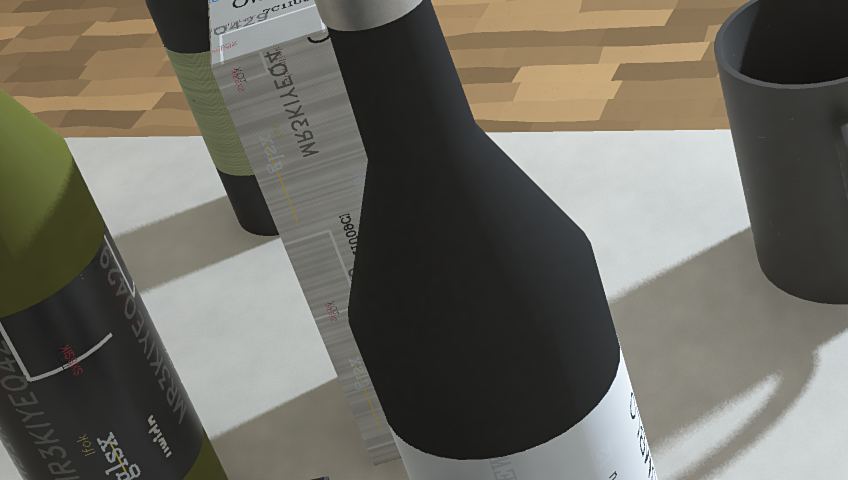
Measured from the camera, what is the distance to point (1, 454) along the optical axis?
0.820m

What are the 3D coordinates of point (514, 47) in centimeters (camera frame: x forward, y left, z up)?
(230.3, -12.2, 25.9)

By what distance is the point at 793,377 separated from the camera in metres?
0.711

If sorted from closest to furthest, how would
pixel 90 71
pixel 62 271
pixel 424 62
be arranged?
pixel 424 62 < pixel 62 271 < pixel 90 71

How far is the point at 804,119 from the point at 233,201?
338mm

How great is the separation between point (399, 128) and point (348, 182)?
0.651ft

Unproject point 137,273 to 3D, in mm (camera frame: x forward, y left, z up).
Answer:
(914, 153, -18)

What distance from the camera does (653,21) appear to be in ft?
7.399

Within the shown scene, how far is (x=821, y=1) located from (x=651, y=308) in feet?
0.506

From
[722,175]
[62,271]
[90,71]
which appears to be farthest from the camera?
[90,71]

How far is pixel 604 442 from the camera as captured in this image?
513 millimetres

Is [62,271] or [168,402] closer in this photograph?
[62,271]

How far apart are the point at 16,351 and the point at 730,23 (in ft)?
1.069

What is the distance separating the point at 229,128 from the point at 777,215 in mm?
289

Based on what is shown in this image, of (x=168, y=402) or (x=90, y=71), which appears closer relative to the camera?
(x=168, y=402)

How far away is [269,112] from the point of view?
2.087 ft

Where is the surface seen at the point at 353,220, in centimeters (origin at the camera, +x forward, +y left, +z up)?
(66.7, 2.7, 0.8)

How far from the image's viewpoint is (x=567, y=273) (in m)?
0.488

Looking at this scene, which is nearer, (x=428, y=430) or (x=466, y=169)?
(x=466, y=169)

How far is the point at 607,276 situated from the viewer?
0.799 m

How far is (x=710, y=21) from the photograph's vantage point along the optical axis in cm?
221.5

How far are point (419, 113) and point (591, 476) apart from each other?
0.129 m

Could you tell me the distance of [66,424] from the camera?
0.666 meters
